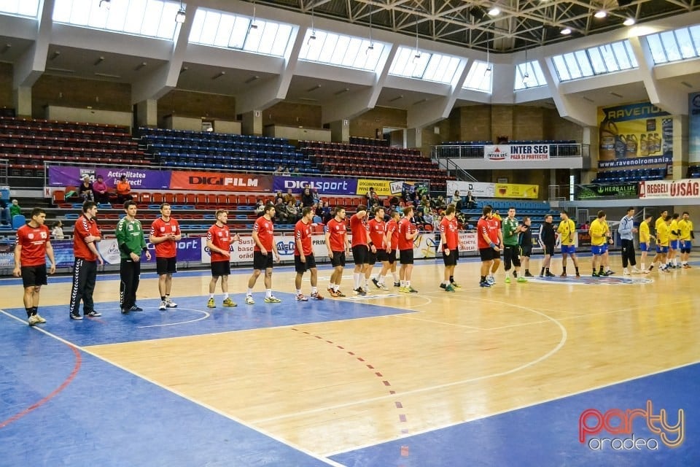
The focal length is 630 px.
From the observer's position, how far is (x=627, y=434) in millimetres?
4785

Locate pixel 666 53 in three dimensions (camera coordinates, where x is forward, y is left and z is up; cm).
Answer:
(3431, -1735, 984)

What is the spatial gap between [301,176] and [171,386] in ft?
83.5

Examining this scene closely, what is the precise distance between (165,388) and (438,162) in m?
36.8

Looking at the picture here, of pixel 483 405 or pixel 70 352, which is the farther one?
pixel 70 352

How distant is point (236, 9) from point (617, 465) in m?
29.2

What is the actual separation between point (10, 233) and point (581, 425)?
19316 mm

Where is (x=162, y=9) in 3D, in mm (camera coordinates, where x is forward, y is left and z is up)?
(28500, 8506, 10164)

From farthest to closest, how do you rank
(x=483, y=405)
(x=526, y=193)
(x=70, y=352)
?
1. (x=526, y=193)
2. (x=70, y=352)
3. (x=483, y=405)

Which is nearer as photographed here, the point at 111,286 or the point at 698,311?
the point at 698,311

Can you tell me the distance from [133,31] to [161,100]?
6.50m

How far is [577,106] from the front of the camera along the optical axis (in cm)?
4047

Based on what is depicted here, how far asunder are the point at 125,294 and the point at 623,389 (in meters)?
8.56

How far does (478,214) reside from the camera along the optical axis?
35656mm

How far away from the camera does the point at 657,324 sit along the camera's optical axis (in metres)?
9.86

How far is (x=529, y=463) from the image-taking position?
4.13 m

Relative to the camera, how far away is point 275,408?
18.0 feet

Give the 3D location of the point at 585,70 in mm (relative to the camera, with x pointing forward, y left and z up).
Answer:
(38375, -14400, 9979)

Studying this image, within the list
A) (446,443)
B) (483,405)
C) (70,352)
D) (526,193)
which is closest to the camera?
(446,443)

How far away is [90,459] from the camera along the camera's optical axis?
4.27 m

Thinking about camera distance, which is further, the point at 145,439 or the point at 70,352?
the point at 70,352

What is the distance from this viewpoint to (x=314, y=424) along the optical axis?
5.05 m

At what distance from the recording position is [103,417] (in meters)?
5.21
